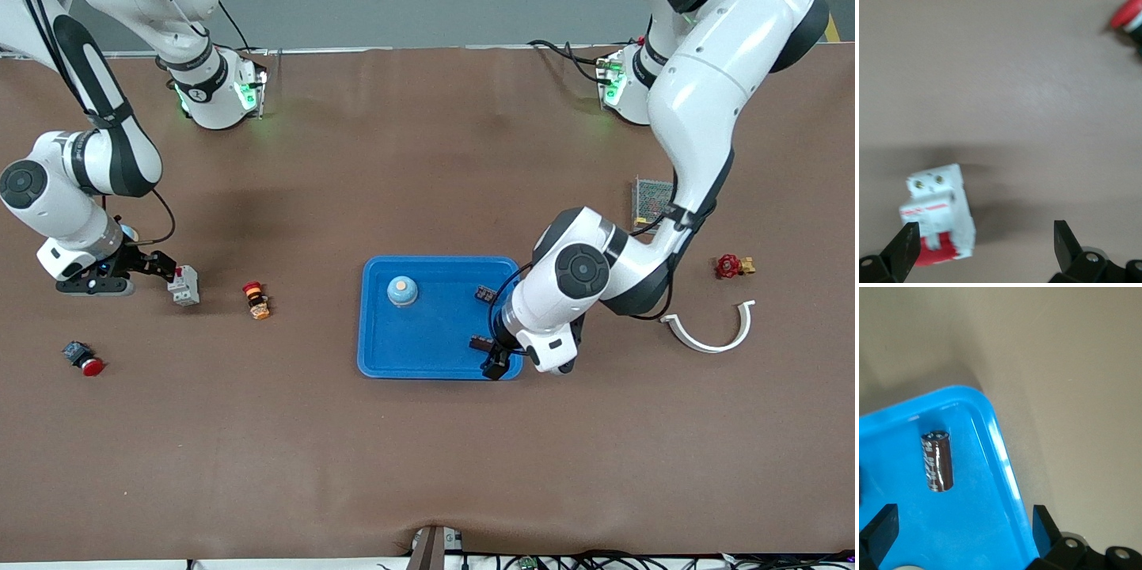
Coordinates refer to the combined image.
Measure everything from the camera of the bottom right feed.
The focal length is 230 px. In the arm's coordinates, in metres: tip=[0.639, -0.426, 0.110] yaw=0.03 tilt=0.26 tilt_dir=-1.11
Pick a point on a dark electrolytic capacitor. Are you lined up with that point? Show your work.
Dark electrolytic capacitor: at (937, 461)
Going straight down, the gripper lands at: (960, 455)
Offset right in the picture ≈ -0.025 m
Offset up in the picture ≈ 0.008 m, ignoring height (the point only appears below the landing spot because of the viewpoint)
Picture right, in the arm's axes = (cos(yaw), sin(yaw)) = (cos(0.03), sin(0.03)) = (1.000, 0.030)
Picture up, in the arm's axes = (-sin(yaw), cos(yaw)) = (-0.030, 1.000)
Move = offset right × picture right + offset up × picture up = -0.025 × (1.000, 0.030) + 0.008 × (-0.030, 1.000) = (-0.025, 0.007) m
Target = tip + move = (0.639, -0.426) + (-0.025, 0.007) = (0.614, -0.419) m
Distance to move = √((-0.025)² + 0.007²) = 0.026 m
Lined up (within 0.02 m)? 0.026 ≥ 0.02, so no
